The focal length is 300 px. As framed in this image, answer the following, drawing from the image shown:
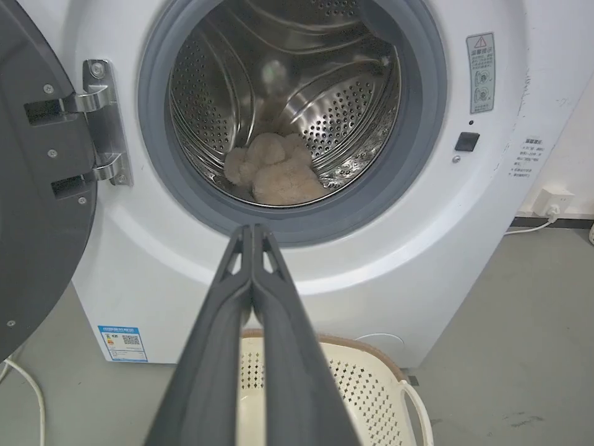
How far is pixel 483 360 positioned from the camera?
69.9cm

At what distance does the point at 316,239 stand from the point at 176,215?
0.644 feet

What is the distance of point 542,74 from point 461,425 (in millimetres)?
580

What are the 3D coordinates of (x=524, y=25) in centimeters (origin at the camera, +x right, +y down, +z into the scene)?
(21.2, -18.3, 28.9)

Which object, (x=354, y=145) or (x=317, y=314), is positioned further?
(x=354, y=145)

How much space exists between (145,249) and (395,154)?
354mm

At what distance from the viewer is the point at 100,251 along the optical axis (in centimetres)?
38.5

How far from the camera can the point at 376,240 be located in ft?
1.46

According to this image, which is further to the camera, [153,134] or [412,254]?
[412,254]

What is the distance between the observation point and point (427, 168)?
1.277ft

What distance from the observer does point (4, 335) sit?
0.28 m

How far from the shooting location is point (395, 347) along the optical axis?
57.3 cm

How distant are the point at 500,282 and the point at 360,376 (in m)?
0.61

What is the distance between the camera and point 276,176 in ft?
1.99

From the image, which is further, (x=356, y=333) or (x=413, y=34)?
(x=356, y=333)

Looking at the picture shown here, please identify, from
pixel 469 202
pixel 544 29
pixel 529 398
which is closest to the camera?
pixel 544 29

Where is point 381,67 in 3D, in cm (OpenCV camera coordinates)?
(18.1, -33.5, 66.5)

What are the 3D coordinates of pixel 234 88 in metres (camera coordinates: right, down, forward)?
(-0.138, -0.296, 0.645)

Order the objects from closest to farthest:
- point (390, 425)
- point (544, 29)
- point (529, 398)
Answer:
point (544, 29) → point (390, 425) → point (529, 398)

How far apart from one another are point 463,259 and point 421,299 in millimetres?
90

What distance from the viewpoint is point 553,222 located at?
111.6 cm

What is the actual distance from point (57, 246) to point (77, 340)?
1.403ft

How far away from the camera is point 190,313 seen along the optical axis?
47.2cm
